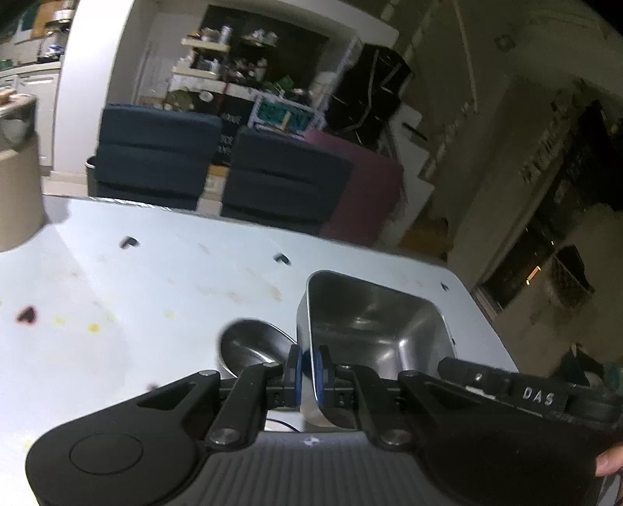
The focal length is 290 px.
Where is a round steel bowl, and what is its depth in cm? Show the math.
Pixel: (253, 344)
Edge pixels: (218, 352), (289, 337)
Apparent size = sqrt((289 - 218)^2 + (352 - 337)^2) = 73 px
Actual size: about 7.8 cm
Distance from the camera = focal length * actual size / apparent size = 290 * 7.8 / 73 = 31.0 cm
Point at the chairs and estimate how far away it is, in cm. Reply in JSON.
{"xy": [156, 151], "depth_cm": 68.1}
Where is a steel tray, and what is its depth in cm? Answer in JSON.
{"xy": [374, 331], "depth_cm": 22.4}
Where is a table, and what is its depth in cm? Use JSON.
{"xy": [156, 280], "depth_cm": 35.2}
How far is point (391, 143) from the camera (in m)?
1.828
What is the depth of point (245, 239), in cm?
49.7
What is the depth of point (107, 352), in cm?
25.2
